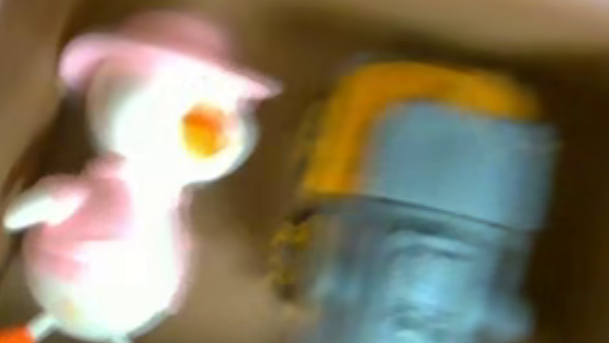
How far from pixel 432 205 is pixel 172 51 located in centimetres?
8.6

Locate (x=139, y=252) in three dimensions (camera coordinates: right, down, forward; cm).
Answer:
(-5.0, 2.5, 21.0)

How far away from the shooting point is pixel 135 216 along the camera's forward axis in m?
0.211

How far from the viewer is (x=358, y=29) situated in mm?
255

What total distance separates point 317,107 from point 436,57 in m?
0.046

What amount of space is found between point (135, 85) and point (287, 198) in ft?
0.260

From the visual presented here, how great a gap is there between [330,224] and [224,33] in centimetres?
9.0

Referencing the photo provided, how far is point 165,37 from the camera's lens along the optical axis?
213 mm

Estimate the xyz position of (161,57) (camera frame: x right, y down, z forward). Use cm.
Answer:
(-4.2, -3.3, 20.3)

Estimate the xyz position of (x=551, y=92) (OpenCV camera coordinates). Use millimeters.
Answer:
(84, -27, 264)

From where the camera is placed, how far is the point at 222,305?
255 mm

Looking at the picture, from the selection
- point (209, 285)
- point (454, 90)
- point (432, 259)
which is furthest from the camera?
point (209, 285)

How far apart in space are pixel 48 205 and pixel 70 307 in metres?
0.032

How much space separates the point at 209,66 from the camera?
0.210 m

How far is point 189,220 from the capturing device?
0.835 feet

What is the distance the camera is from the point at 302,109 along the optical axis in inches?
10.25

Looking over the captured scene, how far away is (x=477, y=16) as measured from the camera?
0.214 m

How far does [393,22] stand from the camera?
24.0cm

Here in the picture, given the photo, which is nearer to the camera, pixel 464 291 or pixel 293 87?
pixel 464 291

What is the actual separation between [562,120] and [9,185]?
0.624 ft

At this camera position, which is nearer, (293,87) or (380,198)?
(380,198)

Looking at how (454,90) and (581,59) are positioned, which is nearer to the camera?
(454,90)

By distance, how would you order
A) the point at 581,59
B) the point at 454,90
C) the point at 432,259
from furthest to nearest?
the point at 581,59, the point at 454,90, the point at 432,259
